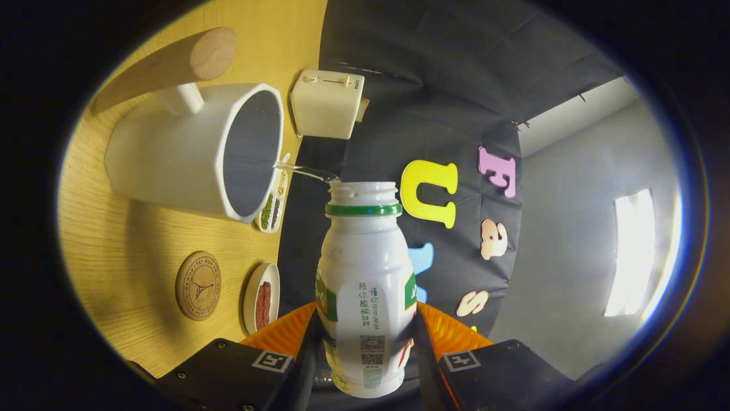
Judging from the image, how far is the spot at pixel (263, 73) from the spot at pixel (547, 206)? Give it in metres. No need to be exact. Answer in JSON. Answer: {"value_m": 2.55}
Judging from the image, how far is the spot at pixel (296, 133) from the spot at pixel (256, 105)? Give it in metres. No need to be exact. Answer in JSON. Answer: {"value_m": 0.52}
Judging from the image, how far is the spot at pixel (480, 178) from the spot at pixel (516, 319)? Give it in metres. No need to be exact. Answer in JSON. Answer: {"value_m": 1.80}
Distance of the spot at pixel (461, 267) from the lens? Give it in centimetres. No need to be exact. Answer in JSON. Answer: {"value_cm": 93}
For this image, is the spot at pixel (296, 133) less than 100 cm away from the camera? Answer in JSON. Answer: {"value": true}
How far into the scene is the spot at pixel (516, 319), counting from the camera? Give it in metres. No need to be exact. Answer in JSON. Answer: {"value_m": 1.45}
